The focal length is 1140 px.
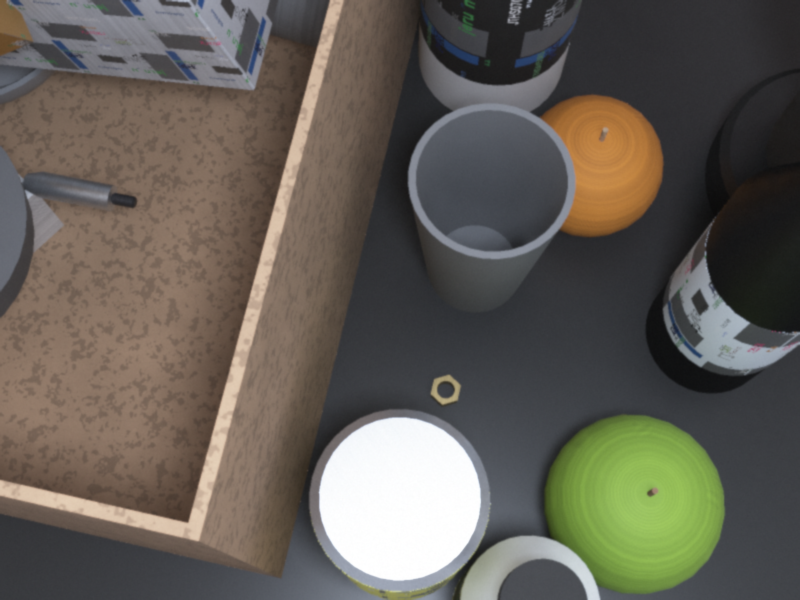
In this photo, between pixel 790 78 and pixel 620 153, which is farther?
pixel 790 78

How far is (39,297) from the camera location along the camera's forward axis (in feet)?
1.832

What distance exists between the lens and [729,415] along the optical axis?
21.43 inches

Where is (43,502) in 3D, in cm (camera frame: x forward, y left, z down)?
(31.5, 9.8, 5.6)

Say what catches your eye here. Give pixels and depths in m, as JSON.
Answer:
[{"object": "nut", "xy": [445, 381], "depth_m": 0.544}, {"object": "cup", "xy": [487, 200], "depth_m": 0.540}]

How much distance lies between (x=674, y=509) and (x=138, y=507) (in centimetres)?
24.2

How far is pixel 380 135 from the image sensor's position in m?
0.542

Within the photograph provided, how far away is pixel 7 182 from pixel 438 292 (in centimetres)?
20.3

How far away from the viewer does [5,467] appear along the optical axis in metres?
0.535

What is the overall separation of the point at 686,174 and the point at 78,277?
0.308 meters

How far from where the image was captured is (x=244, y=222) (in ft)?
1.867

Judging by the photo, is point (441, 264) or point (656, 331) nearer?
point (441, 264)

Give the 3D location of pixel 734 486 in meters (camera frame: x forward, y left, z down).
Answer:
(0.535, -0.157, 0.087)

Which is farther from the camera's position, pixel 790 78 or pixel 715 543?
pixel 790 78

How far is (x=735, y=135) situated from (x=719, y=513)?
184 millimetres

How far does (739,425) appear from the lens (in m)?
0.543

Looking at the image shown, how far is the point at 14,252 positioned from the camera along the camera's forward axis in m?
0.488

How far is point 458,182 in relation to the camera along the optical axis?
52.0cm
